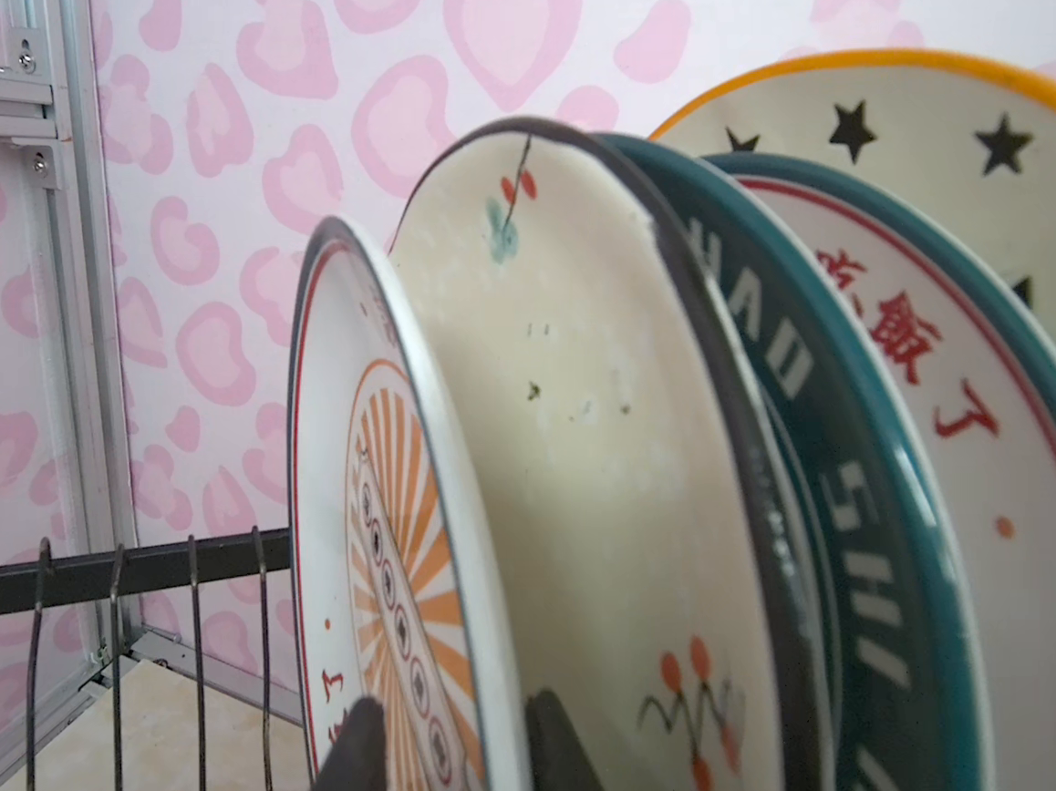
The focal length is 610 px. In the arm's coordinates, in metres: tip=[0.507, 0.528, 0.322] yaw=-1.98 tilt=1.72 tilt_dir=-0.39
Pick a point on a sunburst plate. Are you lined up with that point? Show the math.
Sunburst plate: pixel (395, 513)
Where the gripper would land, going straight down: (443, 731)
Error right in the image ≈ -0.012 m
Error up in the image ≈ 0.053 m
Image right, in the arm's axes = (cos(yaw), sin(yaw)) = (cos(-1.98), sin(-1.98)) = (-0.398, -0.917)
Image up, in the arm's axes = (-sin(yaw), cos(yaw)) = (0.917, -0.398)
Move = error right * image right + error up * image up = -0.012 * (-0.398, -0.917) + 0.053 * (0.917, -0.398) = (0.053, -0.010) m
Target = tip + move = (0.507, 0.528) + (0.053, -0.010) = (0.560, 0.518) m
Distance to move = sqrt(0.053^2 + (-0.010)^2) = 0.054 m
Lined up (within 0.02 m)? 0.054 >= 0.02, so no
